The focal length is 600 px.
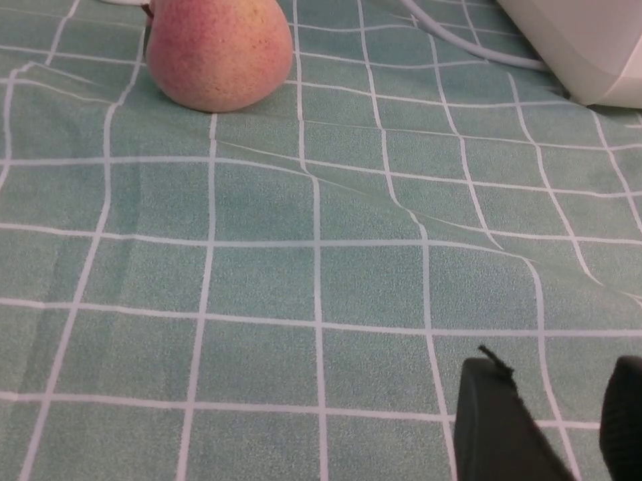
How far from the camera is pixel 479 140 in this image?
376 mm

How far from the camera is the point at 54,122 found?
0.859 feet

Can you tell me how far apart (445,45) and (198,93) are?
0.684 ft

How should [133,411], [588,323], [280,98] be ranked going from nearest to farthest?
[133,411] → [588,323] → [280,98]

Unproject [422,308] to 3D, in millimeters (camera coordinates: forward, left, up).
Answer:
(250, -42, -29)

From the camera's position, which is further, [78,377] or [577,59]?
[577,59]

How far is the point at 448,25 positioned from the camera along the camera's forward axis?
1.546 feet

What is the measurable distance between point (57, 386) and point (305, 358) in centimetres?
8.6

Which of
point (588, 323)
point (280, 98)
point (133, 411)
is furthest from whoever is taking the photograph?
point (280, 98)

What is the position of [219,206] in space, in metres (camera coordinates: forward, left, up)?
(0.257, 0.043, 0.014)

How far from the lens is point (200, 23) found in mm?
289

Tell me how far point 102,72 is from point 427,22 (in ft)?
0.785

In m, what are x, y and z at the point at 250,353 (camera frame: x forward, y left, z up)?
(0.225, 0.026, -0.042)

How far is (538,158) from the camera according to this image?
0.378 metres

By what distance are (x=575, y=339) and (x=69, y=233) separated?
8.33 inches

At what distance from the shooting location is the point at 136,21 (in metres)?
0.383

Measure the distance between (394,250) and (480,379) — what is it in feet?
0.520

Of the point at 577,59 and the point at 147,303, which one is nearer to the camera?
the point at 147,303

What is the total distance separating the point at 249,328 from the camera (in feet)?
0.764

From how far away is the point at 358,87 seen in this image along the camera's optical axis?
1.273 ft

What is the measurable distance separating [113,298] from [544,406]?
173 millimetres

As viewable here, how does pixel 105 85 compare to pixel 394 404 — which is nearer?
pixel 394 404

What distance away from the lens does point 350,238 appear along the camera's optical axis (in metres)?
0.256
